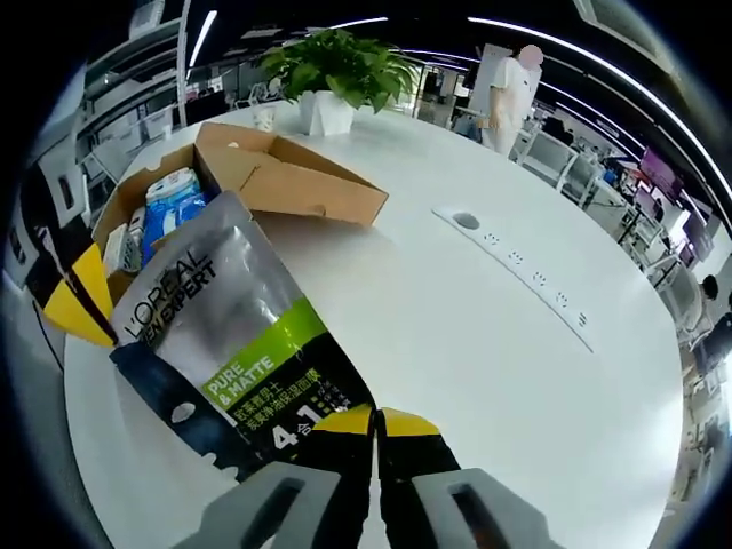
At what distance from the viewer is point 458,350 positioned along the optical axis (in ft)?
0.61

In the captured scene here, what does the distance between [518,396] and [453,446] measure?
0.242 ft

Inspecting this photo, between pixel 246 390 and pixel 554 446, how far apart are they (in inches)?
9.18

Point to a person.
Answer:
(509, 97)

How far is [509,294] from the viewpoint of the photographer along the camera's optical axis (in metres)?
0.24

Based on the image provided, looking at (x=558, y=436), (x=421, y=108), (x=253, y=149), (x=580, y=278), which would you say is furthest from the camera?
(x=421, y=108)

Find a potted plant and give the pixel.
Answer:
(332, 69)

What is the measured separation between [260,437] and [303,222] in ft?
0.76

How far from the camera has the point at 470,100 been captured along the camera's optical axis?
3.48 meters

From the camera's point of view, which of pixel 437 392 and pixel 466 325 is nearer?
pixel 437 392

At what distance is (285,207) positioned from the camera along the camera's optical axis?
6.37 inches

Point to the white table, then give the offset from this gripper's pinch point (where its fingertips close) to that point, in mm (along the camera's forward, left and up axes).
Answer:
(458, 366), offset (50, -53, -1)

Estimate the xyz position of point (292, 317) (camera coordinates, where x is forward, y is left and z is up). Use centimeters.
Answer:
(9.7, 3.5, -0.9)

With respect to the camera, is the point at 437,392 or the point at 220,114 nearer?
the point at 437,392

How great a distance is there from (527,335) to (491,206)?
0.830 ft

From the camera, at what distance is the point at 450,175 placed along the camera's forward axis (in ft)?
1.38

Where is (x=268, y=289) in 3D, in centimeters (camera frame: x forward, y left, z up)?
(9.5, 4.5, 0.2)

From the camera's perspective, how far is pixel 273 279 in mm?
95

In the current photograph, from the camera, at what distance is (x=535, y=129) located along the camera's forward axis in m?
1.38

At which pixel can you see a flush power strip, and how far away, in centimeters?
(526, 275), 26.2 centimeters

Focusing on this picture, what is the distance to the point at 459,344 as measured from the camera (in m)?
0.19
